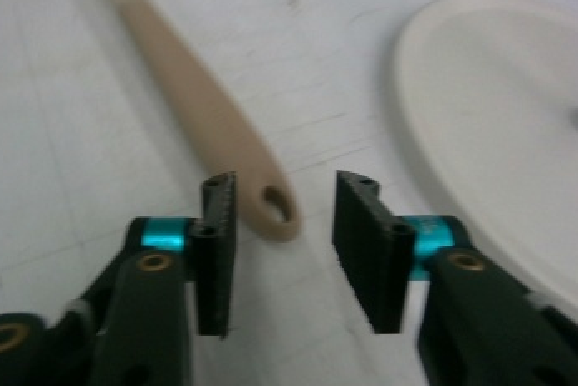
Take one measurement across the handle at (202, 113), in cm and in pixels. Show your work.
Actual size ≈ 2.0 cm
Opposite edges: (183, 127), (227, 96)
Size in pixels = √((227 − 183)² + (127 − 96)²) = 54 px
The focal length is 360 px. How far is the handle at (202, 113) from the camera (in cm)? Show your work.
Depth = focal length × actual size / size in pixels = 360 × 2.0 / 54 = 13.3 cm
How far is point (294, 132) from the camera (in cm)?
15.4
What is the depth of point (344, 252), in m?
0.099
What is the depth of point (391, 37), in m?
0.200
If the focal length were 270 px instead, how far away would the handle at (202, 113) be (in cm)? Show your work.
Depth = focal length × actual size / size in pixels = 270 × 2.0 / 54 = 10.0 cm
